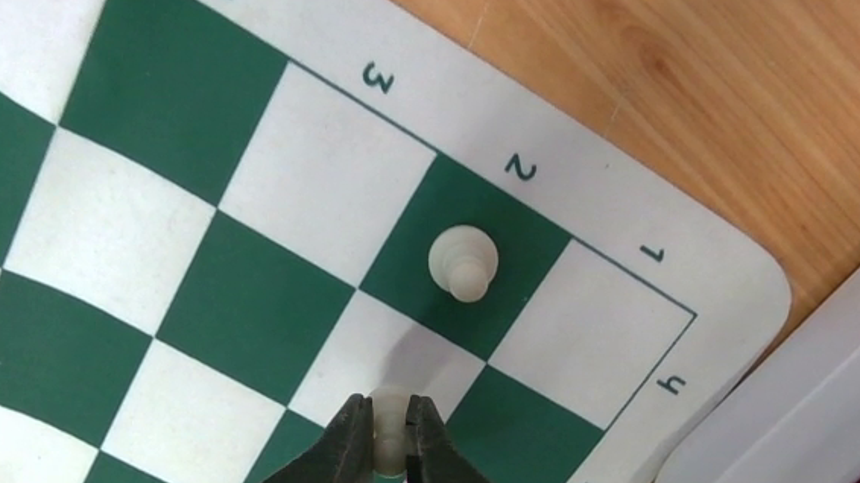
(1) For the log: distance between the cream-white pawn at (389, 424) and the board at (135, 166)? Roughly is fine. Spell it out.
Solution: three inches
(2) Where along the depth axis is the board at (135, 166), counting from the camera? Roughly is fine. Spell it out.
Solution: six inches
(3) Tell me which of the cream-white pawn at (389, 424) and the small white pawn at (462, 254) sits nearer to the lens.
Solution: the cream-white pawn
